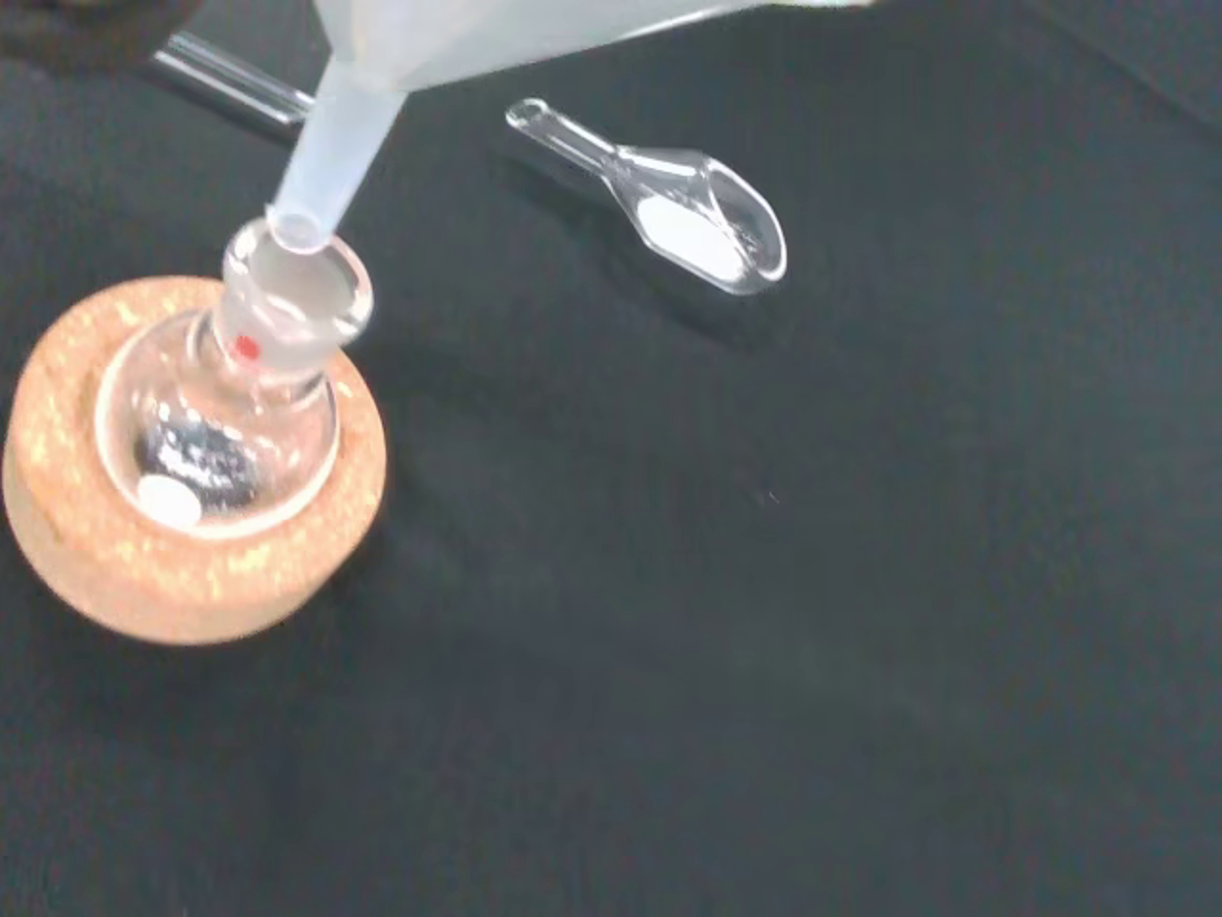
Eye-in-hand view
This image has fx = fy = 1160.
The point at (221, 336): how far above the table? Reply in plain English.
Relative to the table, the height of the point at (221, 336) is 0.07 meters.
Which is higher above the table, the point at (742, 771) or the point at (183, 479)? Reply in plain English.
The one that's higher is the point at (183, 479).
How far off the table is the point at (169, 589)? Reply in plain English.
Measured up from the table, the point at (169, 589) is at 0.03 meters.
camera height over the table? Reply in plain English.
The lens's height over the table is 0.27 meters.
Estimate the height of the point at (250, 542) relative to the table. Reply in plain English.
Relative to the table, the height of the point at (250, 542) is 0.03 meters.
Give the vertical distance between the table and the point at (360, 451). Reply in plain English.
Relative to the table, the height of the point at (360, 451) is 0.03 meters.
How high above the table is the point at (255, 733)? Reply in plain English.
Relative to the table, the height of the point at (255, 733) is 0.00 meters.
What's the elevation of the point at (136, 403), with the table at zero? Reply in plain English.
Relative to the table, the height of the point at (136, 403) is 0.04 meters.
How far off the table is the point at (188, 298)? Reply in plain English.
Relative to the table, the height of the point at (188, 298) is 0.03 meters.
